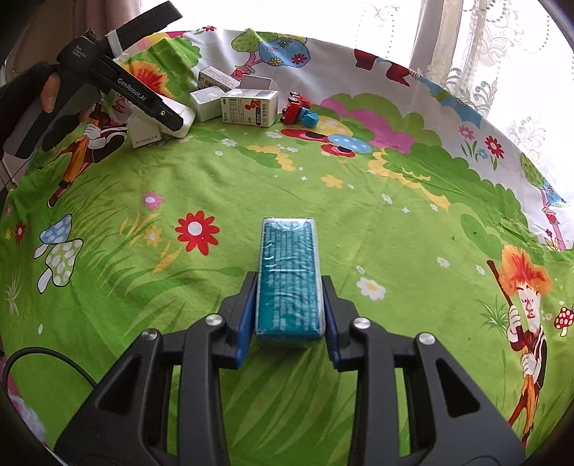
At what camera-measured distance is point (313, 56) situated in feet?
0.99

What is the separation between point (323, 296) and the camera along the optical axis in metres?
0.10

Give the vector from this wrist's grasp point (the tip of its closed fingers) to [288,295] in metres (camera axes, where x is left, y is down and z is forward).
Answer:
(0.002, -0.004, -0.034)

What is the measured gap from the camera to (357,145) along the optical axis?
25.5 centimetres

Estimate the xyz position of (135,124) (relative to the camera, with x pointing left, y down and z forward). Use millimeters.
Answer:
(194, -122, 205)

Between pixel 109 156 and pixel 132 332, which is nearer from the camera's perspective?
pixel 132 332

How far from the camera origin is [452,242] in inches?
6.39

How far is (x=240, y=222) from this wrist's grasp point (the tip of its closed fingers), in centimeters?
6.0

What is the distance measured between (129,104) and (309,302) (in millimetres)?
353

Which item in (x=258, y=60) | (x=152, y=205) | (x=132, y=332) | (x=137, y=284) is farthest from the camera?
(x=258, y=60)

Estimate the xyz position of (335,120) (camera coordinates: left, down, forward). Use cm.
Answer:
(-6.5, -14.8, 29.1)

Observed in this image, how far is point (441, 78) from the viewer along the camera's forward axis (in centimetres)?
25.0

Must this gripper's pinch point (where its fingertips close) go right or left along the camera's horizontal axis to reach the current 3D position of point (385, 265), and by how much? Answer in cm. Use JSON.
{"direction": "right", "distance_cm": 6.6}

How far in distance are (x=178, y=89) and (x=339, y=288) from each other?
14.28 inches

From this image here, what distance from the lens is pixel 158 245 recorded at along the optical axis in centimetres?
13.8

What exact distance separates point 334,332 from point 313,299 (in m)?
0.02

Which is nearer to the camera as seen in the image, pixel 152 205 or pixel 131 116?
pixel 152 205

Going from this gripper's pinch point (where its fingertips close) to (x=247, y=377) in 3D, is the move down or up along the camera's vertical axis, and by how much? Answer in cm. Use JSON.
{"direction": "down", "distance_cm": 4.3}

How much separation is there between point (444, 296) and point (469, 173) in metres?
0.22

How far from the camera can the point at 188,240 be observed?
0.14m

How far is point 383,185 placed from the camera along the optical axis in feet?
0.67

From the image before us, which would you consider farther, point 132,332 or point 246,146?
point 246,146

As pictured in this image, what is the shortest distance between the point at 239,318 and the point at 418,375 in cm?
7.1

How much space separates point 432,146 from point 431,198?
0.386 ft

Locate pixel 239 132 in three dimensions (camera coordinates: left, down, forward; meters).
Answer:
(0.062, -0.111, 0.251)

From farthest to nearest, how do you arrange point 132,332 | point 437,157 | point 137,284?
point 437,157, point 137,284, point 132,332

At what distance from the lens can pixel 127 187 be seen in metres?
0.18
